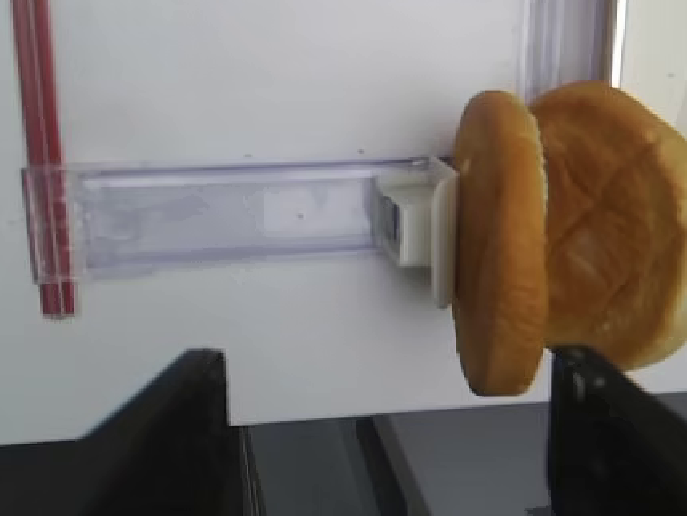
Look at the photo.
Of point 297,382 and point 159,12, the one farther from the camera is point 297,382.
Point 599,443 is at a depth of 9cm.
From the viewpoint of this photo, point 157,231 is 27cm away.
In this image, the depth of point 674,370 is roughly 31cm.
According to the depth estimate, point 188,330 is 28cm from the camera.
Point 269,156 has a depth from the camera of 27cm.
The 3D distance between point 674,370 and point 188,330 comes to 19cm.
